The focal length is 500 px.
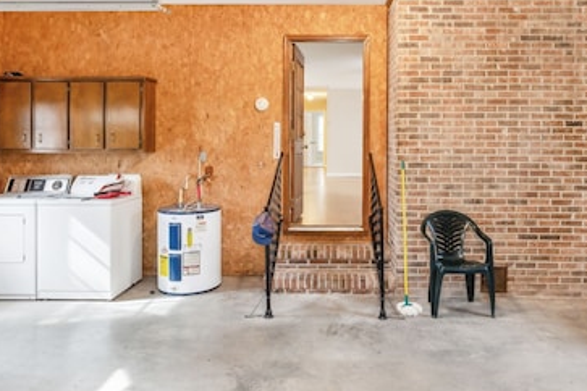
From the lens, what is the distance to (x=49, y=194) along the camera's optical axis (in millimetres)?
5320

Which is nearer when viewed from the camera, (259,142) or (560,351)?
(560,351)

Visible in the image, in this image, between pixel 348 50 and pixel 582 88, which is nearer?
pixel 582 88

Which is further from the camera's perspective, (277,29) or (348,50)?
(348,50)

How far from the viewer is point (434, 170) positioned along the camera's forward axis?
477cm

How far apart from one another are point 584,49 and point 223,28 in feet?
12.1

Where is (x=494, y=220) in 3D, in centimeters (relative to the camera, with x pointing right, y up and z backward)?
(193, -23, -474)

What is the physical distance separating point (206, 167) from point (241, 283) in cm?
132

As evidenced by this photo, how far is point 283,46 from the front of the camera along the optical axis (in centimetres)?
541

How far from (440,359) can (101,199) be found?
3359mm

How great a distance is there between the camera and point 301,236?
5583mm

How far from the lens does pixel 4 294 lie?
5003mm

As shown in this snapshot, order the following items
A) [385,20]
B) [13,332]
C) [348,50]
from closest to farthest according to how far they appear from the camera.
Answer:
[13,332], [385,20], [348,50]

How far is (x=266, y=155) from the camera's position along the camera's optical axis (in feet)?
18.3

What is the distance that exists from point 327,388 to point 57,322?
2.51 m

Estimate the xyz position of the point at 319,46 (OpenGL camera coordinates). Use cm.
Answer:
(43, 241, -789)

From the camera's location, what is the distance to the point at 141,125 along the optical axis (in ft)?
17.3

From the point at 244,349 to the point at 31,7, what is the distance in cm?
258

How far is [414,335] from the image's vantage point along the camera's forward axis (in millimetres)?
3947

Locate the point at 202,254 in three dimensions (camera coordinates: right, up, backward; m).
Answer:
(-0.87, -0.56, -5.05)

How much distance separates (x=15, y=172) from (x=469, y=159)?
486 cm

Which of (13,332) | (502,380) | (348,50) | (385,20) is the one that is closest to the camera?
(502,380)

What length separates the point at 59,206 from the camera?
4852 millimetres
